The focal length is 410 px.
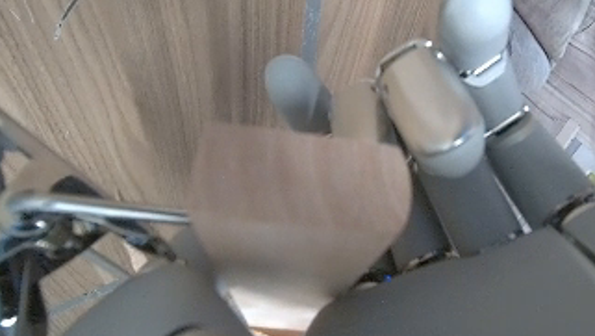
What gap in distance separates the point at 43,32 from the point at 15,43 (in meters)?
0.018

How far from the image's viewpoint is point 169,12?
35.1 centimetres

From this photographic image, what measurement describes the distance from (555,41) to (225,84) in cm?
39.0

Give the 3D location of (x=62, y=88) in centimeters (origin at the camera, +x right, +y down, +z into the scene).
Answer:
(-17.7, -5.8, 36.3)

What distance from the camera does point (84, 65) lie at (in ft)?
1.170

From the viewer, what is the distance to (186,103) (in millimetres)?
428

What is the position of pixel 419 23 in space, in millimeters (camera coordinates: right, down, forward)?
(155, -168, 496)

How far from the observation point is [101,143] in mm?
419

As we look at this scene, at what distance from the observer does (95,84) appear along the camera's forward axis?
372 mm

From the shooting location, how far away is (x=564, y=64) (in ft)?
1.485

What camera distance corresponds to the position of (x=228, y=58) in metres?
0.409

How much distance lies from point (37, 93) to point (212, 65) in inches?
5.13

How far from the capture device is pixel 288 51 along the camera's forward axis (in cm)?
43.6

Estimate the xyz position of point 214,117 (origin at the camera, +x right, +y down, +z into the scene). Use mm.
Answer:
(-82, -49, 456)

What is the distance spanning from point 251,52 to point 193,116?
8.4cm

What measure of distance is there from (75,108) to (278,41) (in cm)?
18.0

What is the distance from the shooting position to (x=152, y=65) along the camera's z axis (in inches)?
15.02
